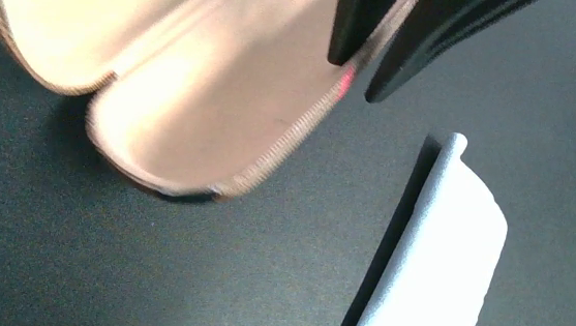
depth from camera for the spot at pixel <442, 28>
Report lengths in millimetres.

121

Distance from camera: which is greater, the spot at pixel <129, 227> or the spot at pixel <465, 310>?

spot at pixel <465, 310>

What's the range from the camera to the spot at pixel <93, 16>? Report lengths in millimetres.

136

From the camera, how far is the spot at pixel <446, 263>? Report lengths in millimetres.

213

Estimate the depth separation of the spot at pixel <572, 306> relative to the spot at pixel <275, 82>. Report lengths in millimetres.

105

